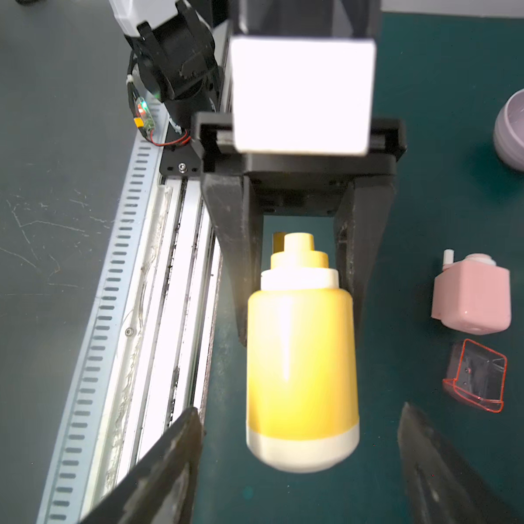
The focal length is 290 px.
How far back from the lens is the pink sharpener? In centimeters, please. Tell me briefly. 31.7 centimeters from the camera.
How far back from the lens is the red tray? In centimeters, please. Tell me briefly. 36.0 centimeters from the camera.
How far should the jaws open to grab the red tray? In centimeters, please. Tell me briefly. About 7.0 centimeters across.
